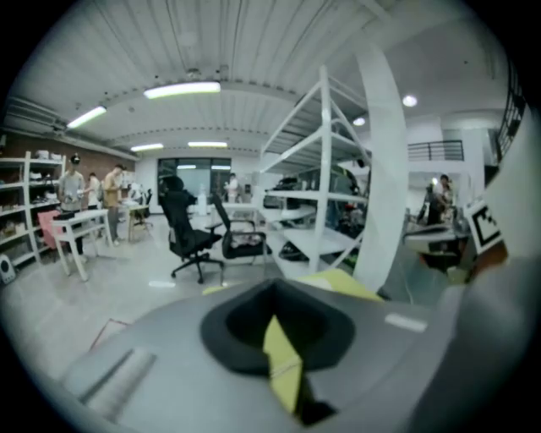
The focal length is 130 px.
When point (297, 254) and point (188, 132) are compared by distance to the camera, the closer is point (297, 254).
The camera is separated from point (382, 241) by 0.76m.
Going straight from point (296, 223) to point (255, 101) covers 2.64m.
